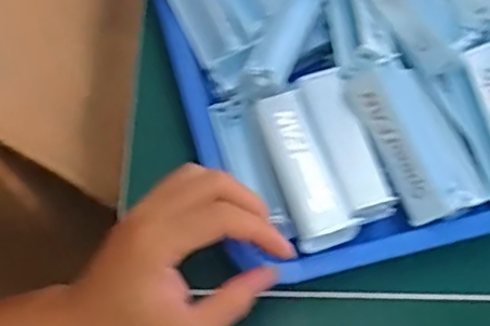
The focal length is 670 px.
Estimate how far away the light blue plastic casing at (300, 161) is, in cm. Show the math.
Opposite edges: (281, 92), (333, 246)
Physical span: about 10.2 cm
Apparent span = sqrt((333 - 281)^2 + (246 - 92)^2) = 163 px
Distance from the camera = focal length * physical span / apparent span = 670 * 10.2 / 163 = 41.9 cm
